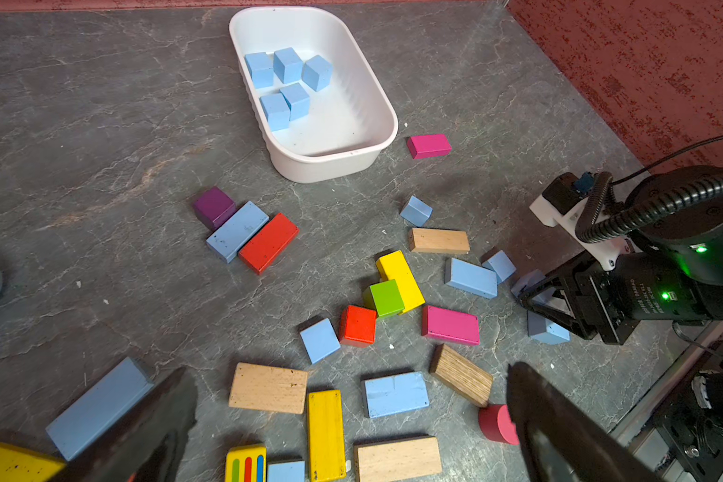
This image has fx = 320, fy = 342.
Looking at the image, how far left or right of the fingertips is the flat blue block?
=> 4.0 centimetres to the right
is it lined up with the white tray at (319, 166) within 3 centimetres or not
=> no
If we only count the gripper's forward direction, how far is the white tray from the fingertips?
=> about 26.2 centimetres
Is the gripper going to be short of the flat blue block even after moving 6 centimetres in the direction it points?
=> yes
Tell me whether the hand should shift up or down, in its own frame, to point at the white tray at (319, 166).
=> down
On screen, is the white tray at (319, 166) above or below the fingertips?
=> above
